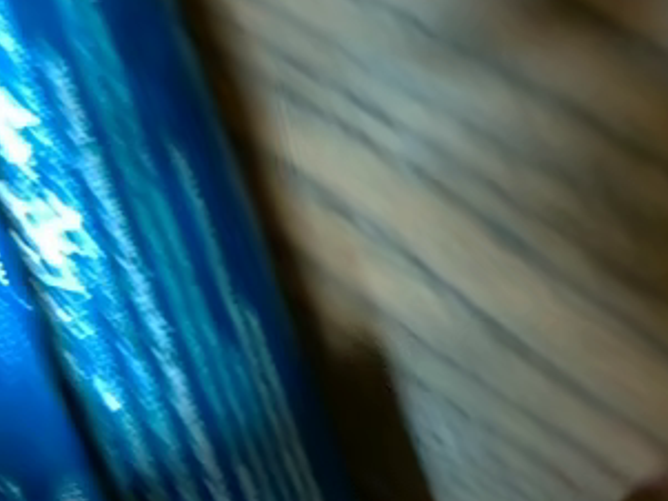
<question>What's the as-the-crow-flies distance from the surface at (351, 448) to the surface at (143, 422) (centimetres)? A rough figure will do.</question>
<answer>~3 cm.</answer>
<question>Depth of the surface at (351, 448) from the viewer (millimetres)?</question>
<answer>~105 mm.</answer>
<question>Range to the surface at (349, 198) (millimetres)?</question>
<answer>~94 mm.</answer>
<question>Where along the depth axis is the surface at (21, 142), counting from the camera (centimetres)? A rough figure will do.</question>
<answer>~8 cm.</answer>
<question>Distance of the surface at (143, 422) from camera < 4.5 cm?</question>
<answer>Nope.</answer>
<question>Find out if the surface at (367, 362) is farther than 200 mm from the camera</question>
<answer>Nope.</answer>
